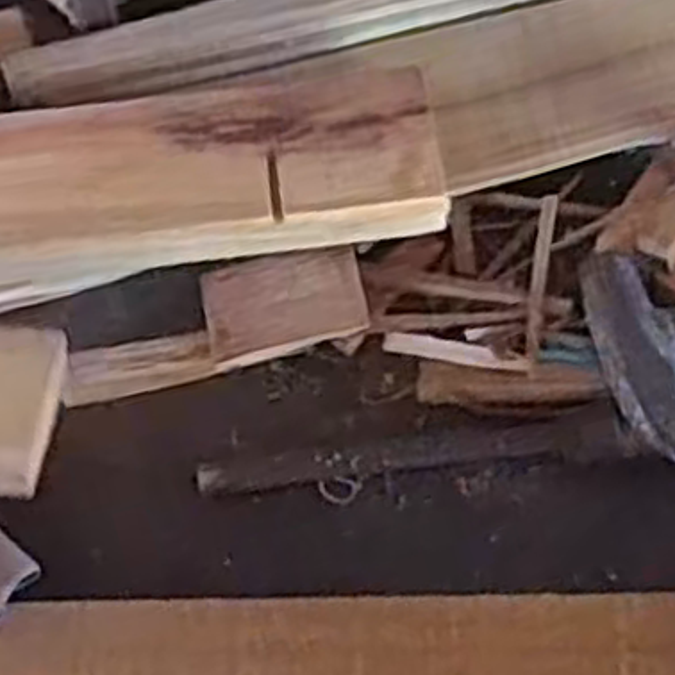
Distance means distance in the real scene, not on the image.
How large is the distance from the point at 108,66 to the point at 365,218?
0.411ft

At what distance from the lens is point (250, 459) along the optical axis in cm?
44.0

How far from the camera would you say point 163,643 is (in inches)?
15.08

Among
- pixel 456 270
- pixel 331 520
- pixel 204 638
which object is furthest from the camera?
pixel 456 270

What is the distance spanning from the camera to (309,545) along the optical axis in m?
0.420

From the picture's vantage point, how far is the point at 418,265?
47.1 centimetres

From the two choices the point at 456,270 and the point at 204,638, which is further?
the point at 456,270

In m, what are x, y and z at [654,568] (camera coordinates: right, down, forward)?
(0.115, 0.084, 0.417)

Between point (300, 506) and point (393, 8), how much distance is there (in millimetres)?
212

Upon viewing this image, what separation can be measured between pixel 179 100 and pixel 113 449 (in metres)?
0.132

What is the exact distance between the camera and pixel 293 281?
460 mm

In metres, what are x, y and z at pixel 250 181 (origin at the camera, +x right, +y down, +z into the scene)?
(-0.031, -0.056, 0.442)

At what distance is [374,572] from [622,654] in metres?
0.093

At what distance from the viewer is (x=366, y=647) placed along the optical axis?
37.7 centimetres

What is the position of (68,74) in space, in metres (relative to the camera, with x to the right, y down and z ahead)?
(-0.103, -0.101, 0.486)

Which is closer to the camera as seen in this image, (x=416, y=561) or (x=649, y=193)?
(x=416, y=561)

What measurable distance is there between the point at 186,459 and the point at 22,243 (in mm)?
94

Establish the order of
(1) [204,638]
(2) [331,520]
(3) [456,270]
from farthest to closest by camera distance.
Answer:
(3) [456,270]
(2) [331,520]
(1) [204,638]

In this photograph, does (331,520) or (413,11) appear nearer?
(331,520)

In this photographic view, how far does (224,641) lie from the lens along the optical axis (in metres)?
0.383

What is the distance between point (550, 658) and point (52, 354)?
198 millimetres

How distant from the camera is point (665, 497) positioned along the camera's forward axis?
42.7cm

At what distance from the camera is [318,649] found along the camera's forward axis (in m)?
0.379
